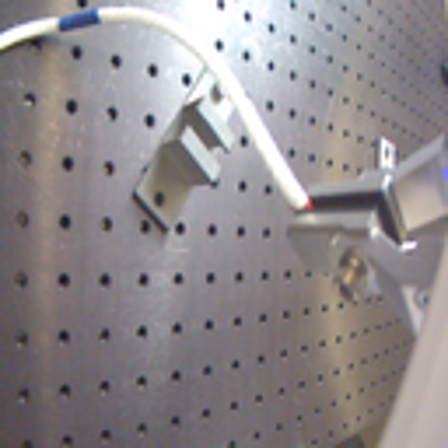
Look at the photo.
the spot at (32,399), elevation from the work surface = 0.0 cm.
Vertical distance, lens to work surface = 20.6 cm.
